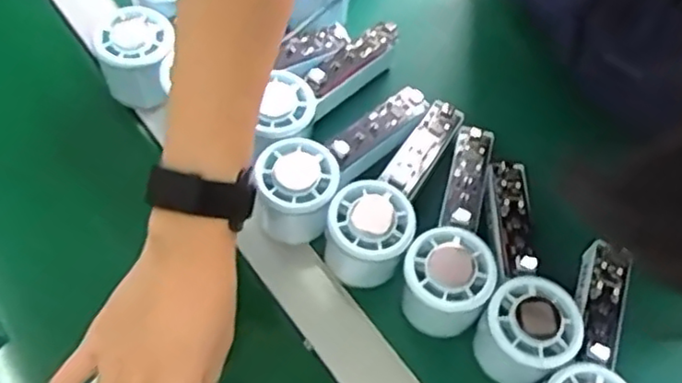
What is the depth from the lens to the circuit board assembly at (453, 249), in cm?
44.1
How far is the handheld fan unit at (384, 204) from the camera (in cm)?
45.6
